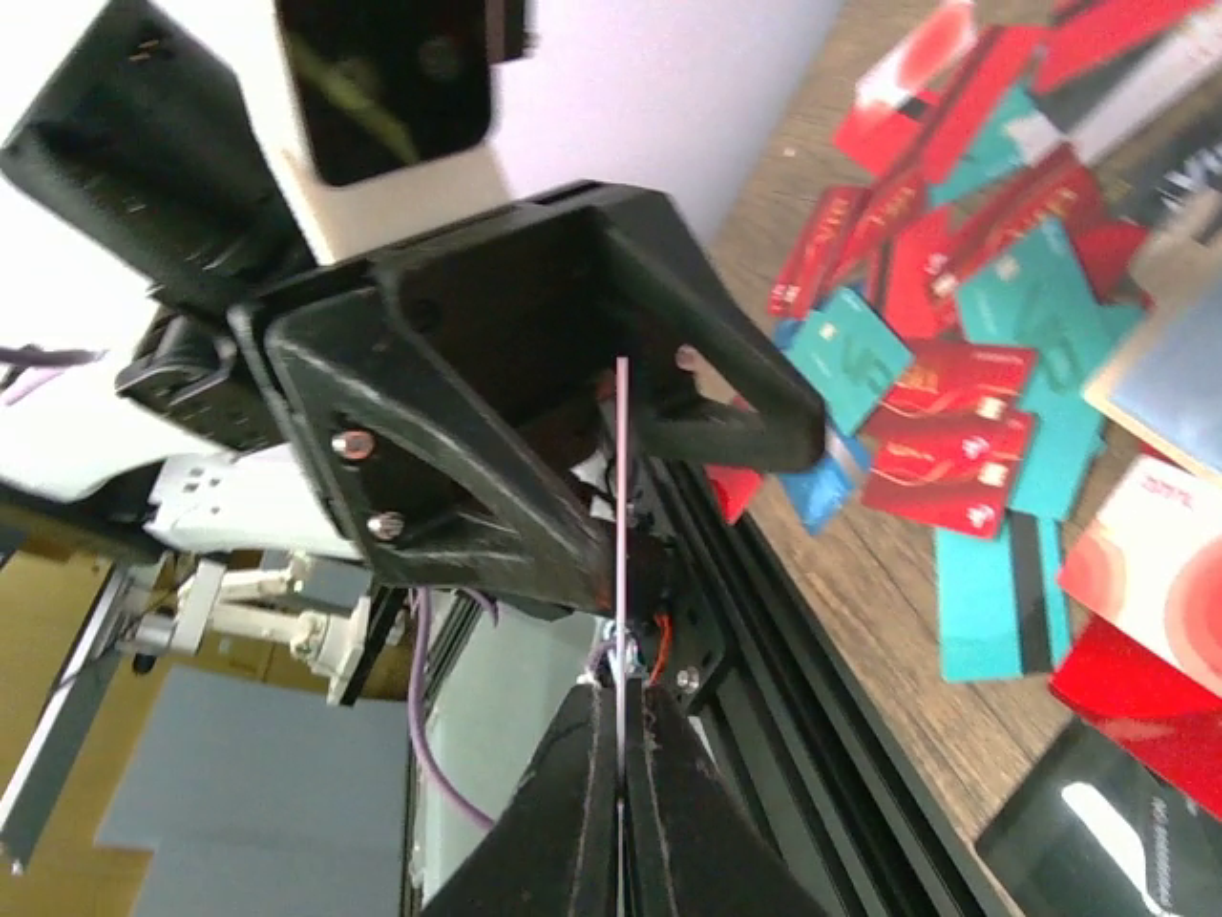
Query: I'm wondering whether the red VIP card at <948, 472> is less wide than 6.8 cm.
Result: Yep
